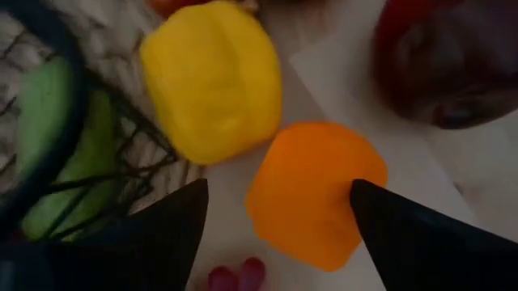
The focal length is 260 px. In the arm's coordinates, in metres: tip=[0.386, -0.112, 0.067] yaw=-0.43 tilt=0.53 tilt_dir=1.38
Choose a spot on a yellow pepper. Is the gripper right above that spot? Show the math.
Yellow pepper: pixel (215, 77)
Where the gripper would land: (285, 193)
Gap right in the image: about -0.031 m
Gap up in the image: about 0.052 m
Image right, in the arm's axes = (cos(yaw), sin(yaw)) = (cos(-0.43), sin(-0.43)) = (0.909, -0.417)
Image up, in the arm's axes = (-sin(yaw), cos(yaw)) = (0.417, 0.909)
Move = gap right * image right + gap up * image up = -0.031 * (0.909, -0.417) + 0.052 * (0.417, 0.909) = (-0.006, 0.060) m
Goal = tip + move = (0.386, -0.112) + (-0.006, 0.060) = (0.380, -0.052) m
Distance to move = sqrt((-0.006)^2 + 0.060^2) = 0.060 m
Lined up (within 0.02 m)? 0.060 >= 0.02, so no
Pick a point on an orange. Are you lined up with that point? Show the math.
Orange: pixel (315, 194)
Where the gripper would land: (285, 193)
Gap right in the image: about 0.012 m
Gap up in the image: about -0.001 m
Image right, in the arm's axes = (cos(yaw), sin(yaw)) = (cos(-0.43), sin(-0.43)) = (0.909, -0.417)
Image up, in the arm's axes = (-sin(yaw), cos(yaw)) = (0.417, 0.909)
Move = gap right * image right + gap up * image up = 0.012 * (0.909, -0.417) + (-0.001) * (0.417, 0.909) = (0.010, -0.006) m
Goal = tip + move = (0.386, -0.112) + (0.010, -0.006) = (0.396, -0.118) m
Distance to move = sqrt(0.010^2 + (-0.006)^2) = 0.012 m
Lined up (within 0.02 m)? 0.012 < 0.02, so yes
